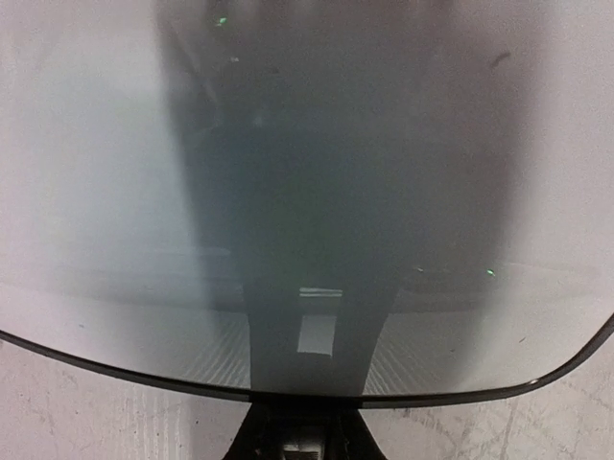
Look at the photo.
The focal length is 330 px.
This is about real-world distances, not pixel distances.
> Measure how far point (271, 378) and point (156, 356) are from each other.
The distance is about 4.0 cm.
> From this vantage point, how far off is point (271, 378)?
About 9.9 cm.
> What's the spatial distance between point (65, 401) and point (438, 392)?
It's about 15.2 cm.
